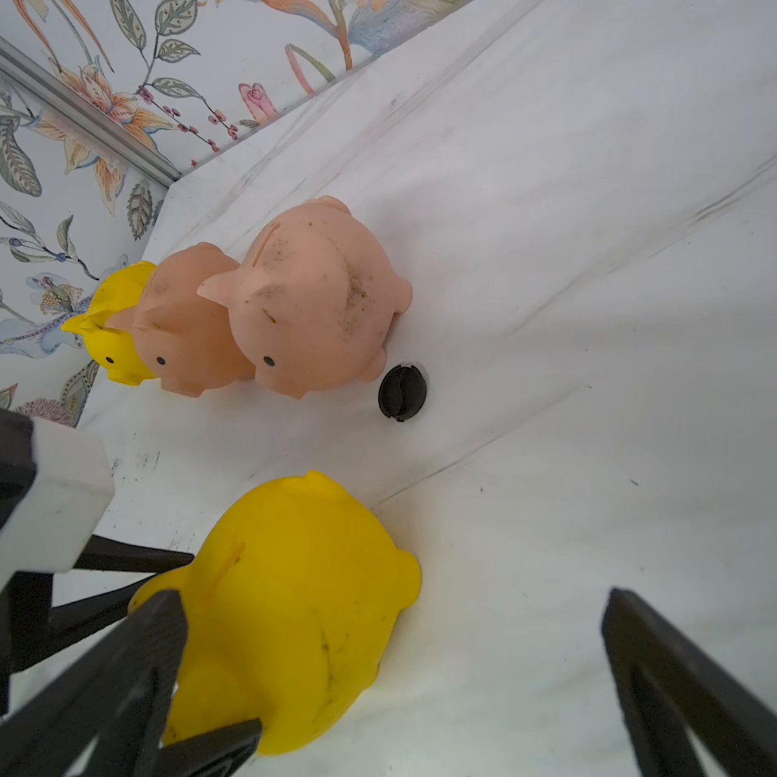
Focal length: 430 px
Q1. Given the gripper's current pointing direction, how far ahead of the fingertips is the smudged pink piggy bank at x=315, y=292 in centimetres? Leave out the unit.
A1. 18

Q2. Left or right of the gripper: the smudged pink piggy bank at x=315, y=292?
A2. left

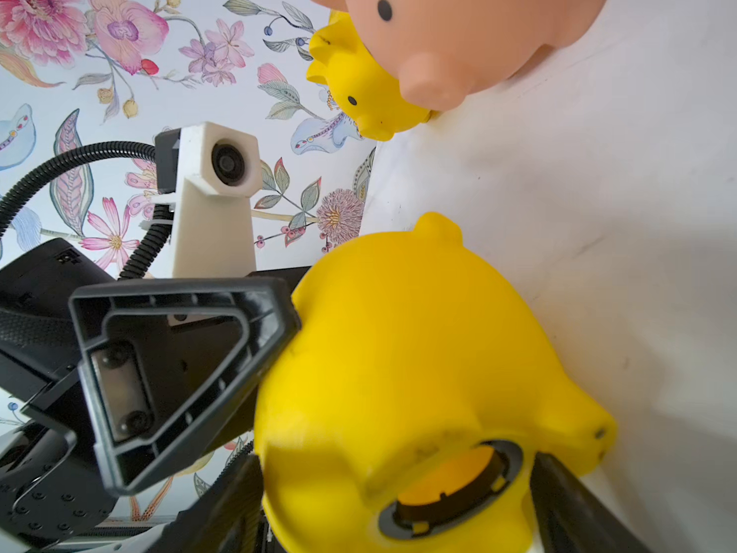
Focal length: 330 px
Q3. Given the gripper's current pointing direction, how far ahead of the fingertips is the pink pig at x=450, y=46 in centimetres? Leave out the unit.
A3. 9

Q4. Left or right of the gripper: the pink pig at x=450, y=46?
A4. right

